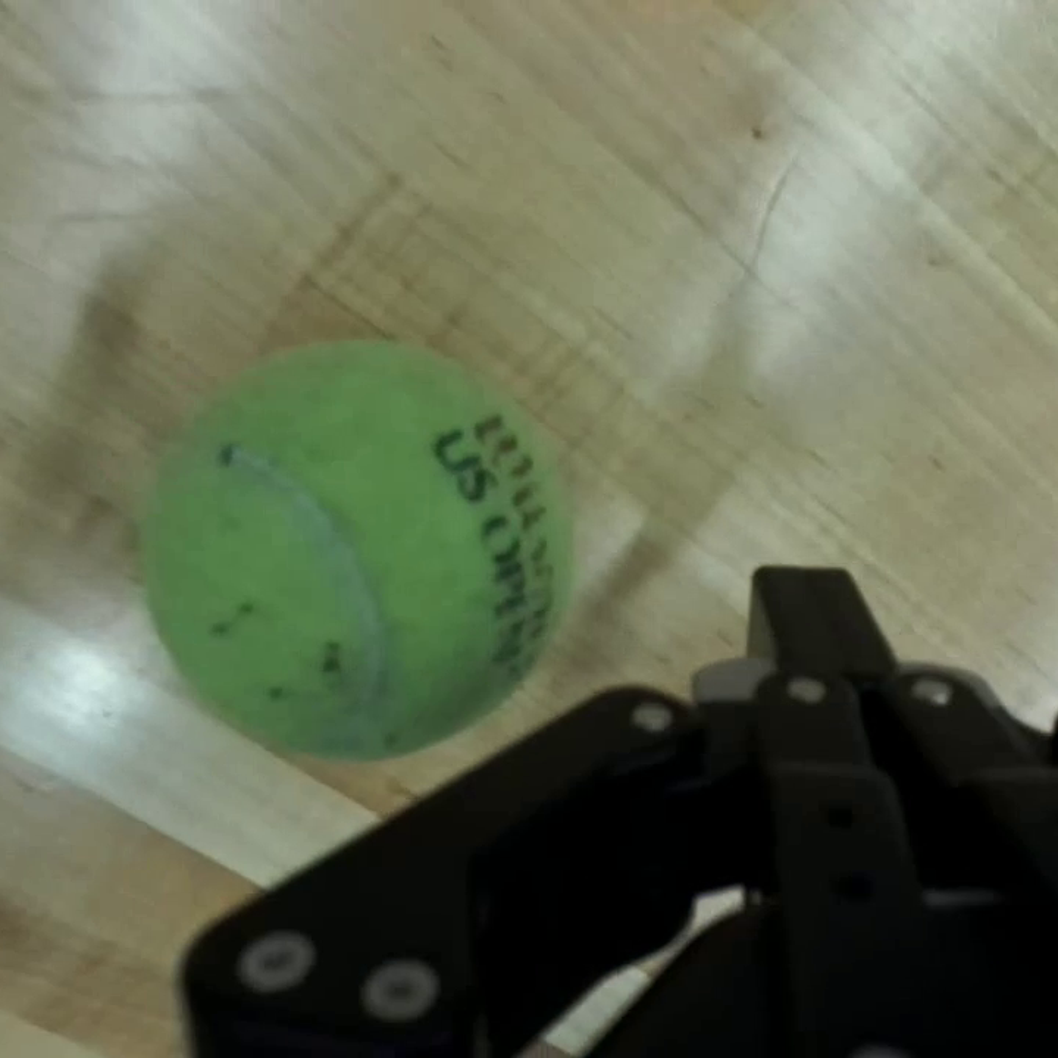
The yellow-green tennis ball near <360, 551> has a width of 60 mm.
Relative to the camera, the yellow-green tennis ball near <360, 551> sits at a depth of 141 mm.
